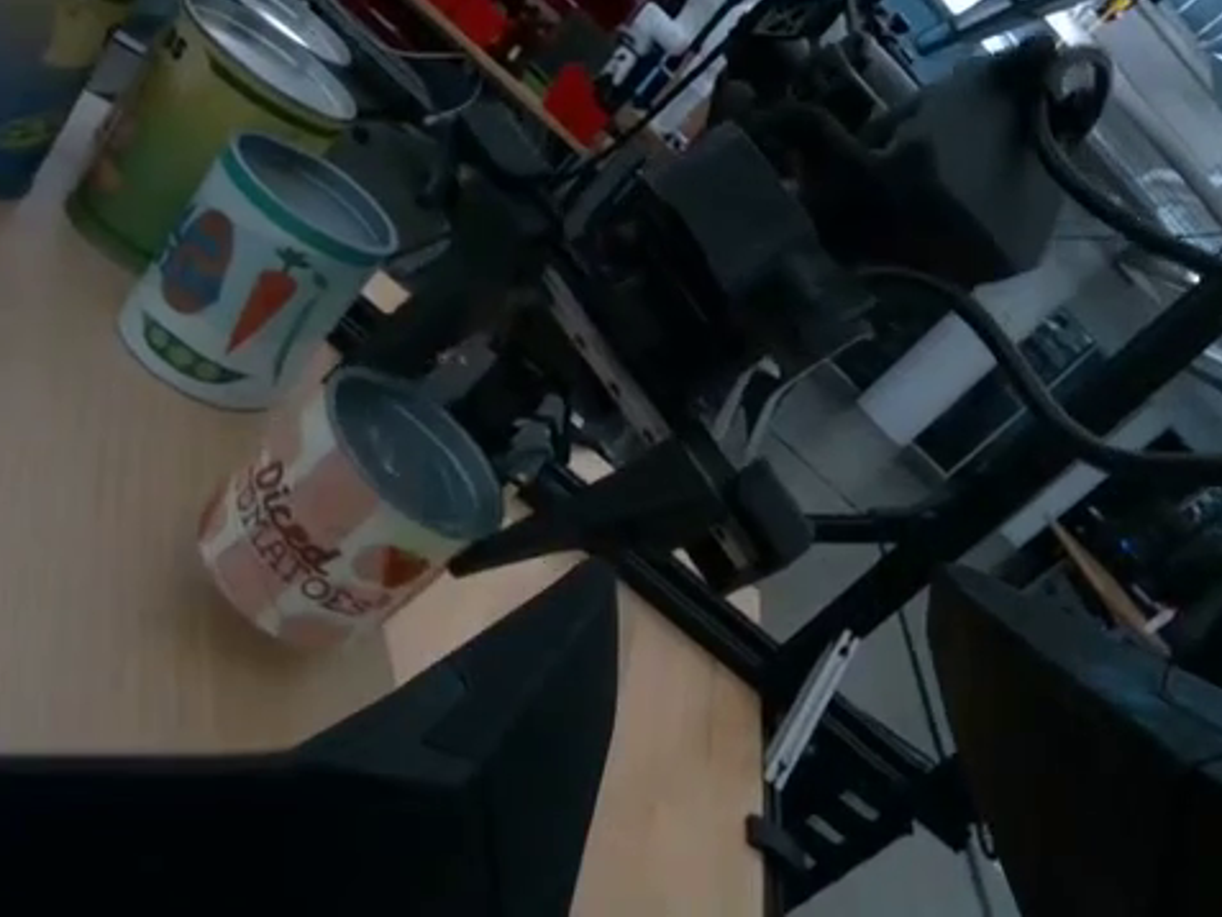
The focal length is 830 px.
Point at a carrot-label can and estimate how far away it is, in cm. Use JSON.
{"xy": [283, 239], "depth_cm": 27.8}
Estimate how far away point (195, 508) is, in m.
0.270
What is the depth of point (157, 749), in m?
0.206
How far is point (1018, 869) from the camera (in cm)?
8.3
